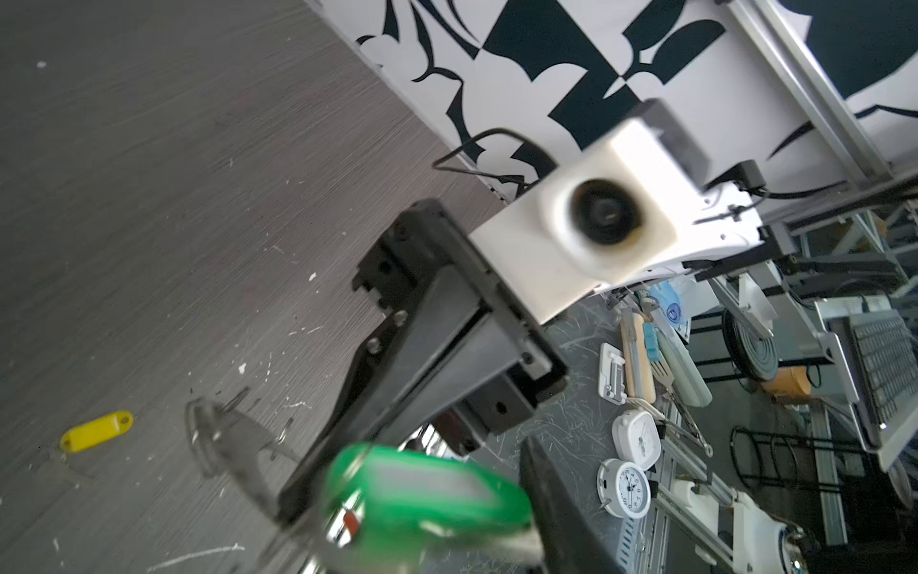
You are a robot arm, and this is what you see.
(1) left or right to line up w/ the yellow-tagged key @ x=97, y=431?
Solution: left
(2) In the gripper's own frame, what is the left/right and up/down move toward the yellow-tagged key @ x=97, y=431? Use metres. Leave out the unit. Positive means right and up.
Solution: -0.367, -0.185
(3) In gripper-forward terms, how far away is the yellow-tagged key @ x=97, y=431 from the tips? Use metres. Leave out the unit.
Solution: 0.162
